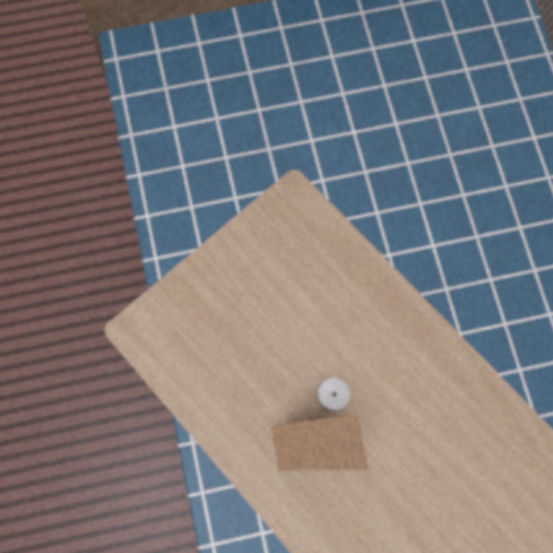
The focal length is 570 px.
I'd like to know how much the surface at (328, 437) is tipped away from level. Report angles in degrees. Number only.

63

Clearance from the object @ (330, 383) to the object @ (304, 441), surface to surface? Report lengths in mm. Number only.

7

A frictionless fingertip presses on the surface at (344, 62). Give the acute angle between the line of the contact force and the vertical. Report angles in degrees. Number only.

0

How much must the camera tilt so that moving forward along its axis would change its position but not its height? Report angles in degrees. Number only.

74

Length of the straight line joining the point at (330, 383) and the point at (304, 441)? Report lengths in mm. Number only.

83

